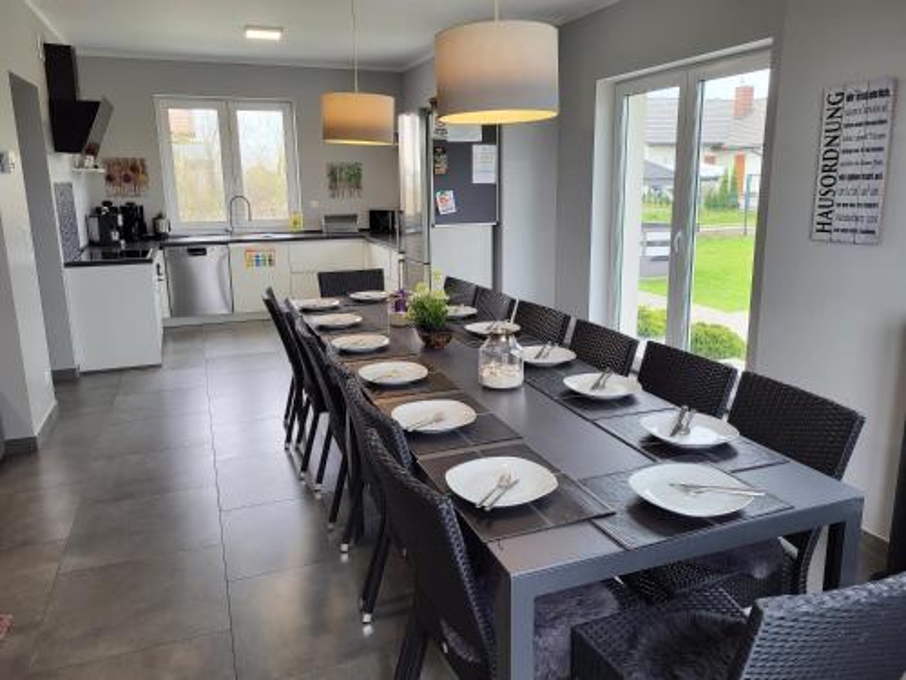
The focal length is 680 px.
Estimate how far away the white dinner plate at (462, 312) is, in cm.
369.6
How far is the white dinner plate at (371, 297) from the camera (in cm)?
416.8
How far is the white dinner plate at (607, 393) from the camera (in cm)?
234.2
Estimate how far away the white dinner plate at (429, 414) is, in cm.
210.2
